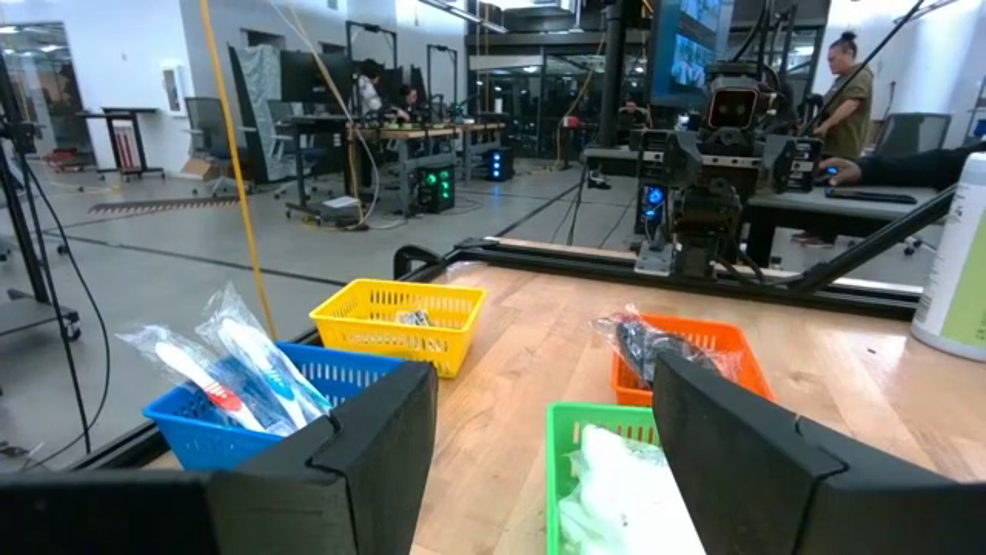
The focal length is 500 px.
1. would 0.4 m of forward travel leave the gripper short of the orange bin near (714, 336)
No.
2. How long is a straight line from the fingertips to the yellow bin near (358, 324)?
0.376 m from the fingertips.
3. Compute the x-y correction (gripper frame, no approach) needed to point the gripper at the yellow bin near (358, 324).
It's 0.139 m left and 0.137 m down.
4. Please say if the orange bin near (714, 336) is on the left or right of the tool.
I'm going with right.
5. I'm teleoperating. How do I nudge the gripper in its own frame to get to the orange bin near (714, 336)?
Move the gripper 0.189 m right, 0.148 m down and 0.319 m forward.
